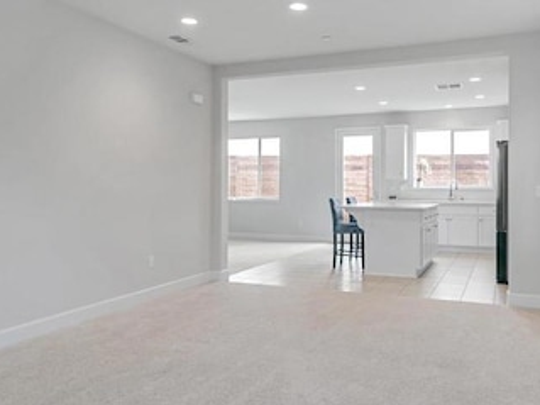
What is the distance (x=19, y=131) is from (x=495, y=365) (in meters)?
3.72

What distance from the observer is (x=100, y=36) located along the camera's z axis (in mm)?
4489

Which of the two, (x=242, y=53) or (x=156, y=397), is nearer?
(x=156, y=397)

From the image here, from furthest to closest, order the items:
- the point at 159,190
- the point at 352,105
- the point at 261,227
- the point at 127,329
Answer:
the point at 261,227, the point at 352,105, the point at 159,190, the point at 127,329

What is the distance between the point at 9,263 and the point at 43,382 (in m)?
1.12

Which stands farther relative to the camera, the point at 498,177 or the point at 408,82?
the point at 408,82

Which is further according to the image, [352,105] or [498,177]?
[352,105]

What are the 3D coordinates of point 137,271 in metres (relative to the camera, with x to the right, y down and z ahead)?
(-1.26, 0.67, 4.98)

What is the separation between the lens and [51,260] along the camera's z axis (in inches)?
161

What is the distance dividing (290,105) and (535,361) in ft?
21.7

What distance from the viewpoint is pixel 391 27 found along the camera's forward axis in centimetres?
438

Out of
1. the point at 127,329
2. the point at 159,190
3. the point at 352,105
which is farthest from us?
the point at 352,105

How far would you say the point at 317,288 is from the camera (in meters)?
5.52

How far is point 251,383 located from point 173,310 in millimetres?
1900

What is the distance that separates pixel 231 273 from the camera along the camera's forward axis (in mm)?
6586

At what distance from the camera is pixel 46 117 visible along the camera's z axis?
4.01m

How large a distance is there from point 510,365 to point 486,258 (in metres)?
5.12

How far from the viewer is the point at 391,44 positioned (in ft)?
16.2

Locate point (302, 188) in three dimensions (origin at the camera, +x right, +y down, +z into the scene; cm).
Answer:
(73, -30, 1038)

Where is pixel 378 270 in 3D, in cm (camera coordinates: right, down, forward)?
(143, 87, 627)

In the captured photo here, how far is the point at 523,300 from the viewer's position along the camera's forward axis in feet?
14.8

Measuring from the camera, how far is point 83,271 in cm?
439

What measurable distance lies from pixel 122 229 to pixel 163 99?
145cm
